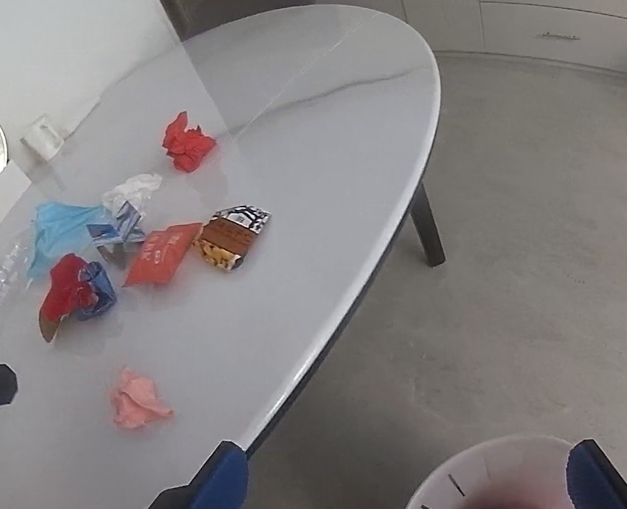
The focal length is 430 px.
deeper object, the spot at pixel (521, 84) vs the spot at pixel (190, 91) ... spot at pixel (521, 84)
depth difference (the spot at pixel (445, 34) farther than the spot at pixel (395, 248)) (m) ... 0.649
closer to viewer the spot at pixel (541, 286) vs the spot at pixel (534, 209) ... spot at pixel (541, 286)
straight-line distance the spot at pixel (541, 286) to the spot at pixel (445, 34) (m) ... 1.530
